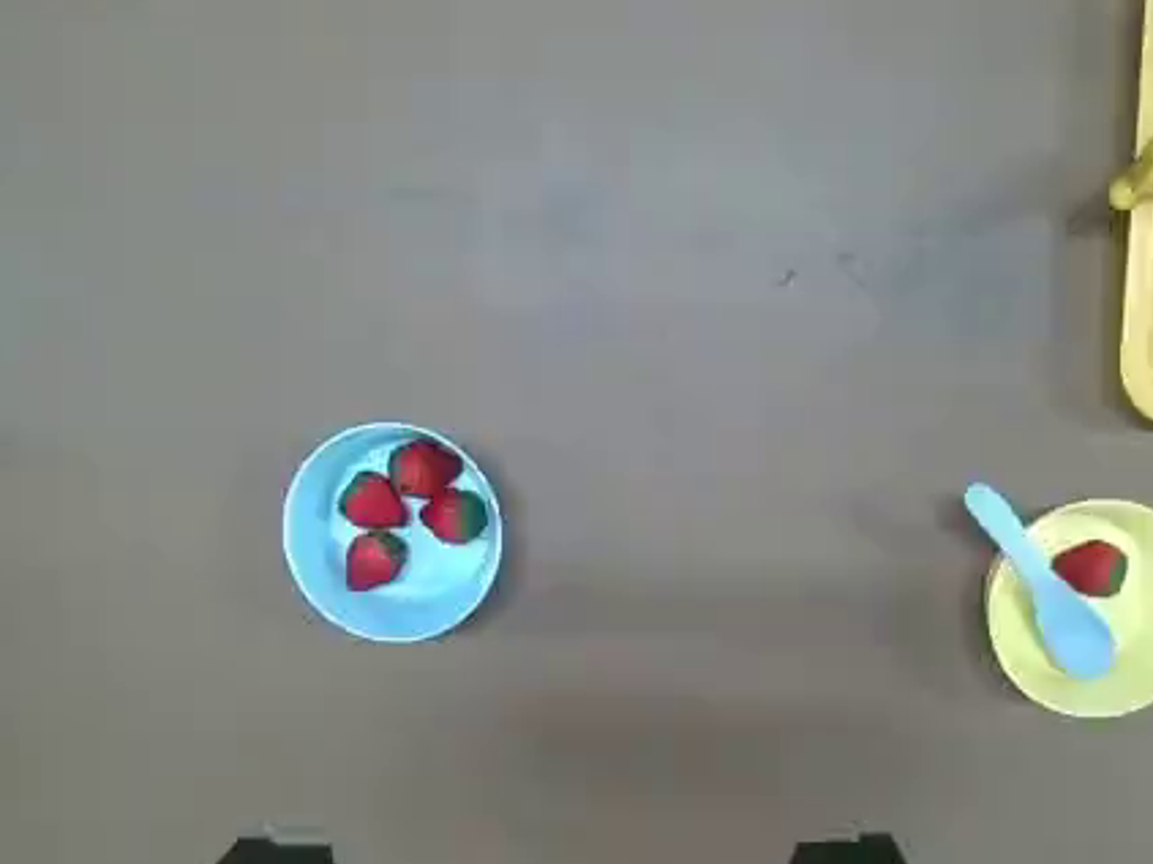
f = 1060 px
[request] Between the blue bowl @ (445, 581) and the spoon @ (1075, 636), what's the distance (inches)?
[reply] 13.8 inches
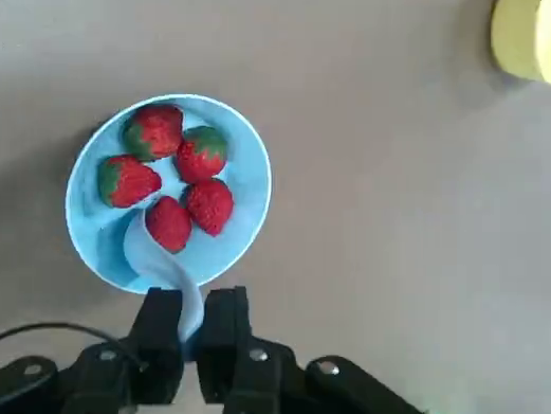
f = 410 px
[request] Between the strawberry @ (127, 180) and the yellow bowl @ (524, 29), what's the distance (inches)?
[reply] 13.6 inches
